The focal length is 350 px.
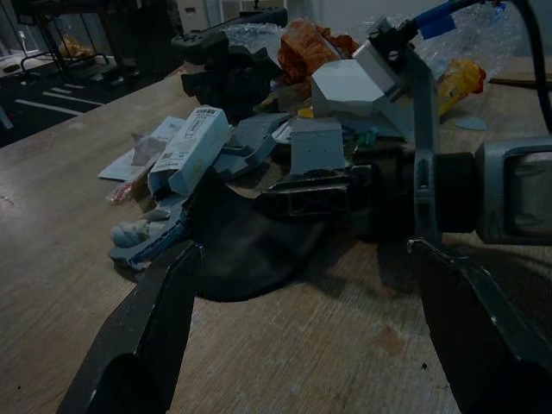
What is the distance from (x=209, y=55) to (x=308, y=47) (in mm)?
117

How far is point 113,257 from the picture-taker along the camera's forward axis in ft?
0.789

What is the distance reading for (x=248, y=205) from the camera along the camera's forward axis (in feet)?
0.902

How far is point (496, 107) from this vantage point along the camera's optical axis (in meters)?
0.394

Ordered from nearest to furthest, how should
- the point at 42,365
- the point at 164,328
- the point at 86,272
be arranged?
the point at 164,328 < the point at 42,365 < the point at 86,272

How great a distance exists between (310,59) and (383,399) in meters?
0.359

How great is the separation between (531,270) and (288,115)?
0.263m

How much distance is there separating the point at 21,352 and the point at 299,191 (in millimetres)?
182

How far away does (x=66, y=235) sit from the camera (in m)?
0.281

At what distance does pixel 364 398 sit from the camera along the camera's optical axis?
15.6 cm

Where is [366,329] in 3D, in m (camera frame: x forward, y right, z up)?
(0.184, 0.044, -0.064)

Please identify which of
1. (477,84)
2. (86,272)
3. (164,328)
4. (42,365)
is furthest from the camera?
(477,84)

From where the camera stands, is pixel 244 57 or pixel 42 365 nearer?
pixel 42 365

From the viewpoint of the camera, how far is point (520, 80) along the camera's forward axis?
44.0 centimetres

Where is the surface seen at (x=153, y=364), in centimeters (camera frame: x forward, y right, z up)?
(6.9, -2.5, -3.1)

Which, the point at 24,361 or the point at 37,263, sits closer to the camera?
the point at 24,361

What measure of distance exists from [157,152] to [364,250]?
218 mm

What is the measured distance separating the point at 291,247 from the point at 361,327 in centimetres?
7.1

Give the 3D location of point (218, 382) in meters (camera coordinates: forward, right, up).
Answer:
(0.169, -0.030, -0.084)

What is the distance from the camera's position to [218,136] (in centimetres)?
33.3

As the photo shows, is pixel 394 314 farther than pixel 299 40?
No

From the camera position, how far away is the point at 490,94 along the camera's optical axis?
1.395ft

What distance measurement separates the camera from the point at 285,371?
0.557 ft
